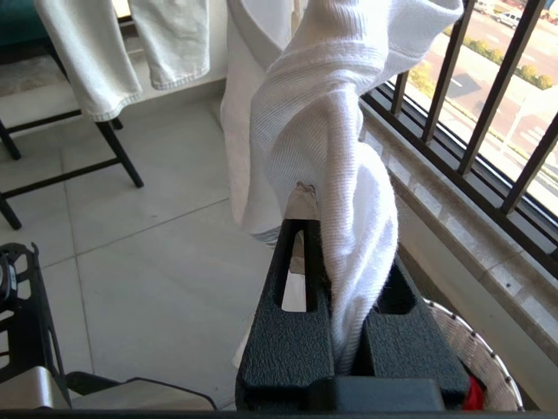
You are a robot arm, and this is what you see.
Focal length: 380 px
Operator: which is deeper pixel (49, 92) or pixel (106, 67)
[a] pixel (106, 67)
[b] pixel (49, 92)
Robot: b
Operator: How far away from the viewer does pixel (406, 86) sit?
[a] 27.5cm
[b] 14.2cm
[c] 103.1cm
[d] 53.2cm
Robot: c
Operator: which is deeper the laundry basket at (481, 357) or pixel (188, 127)
[a] the laundry basket at (481, 357)
[b] pixel (188, 127)
Robot: b
Operator: For this image, is pixel (108, 220) less than 50cm away from the camera?
[a] No
[b] Yes
Robot: a
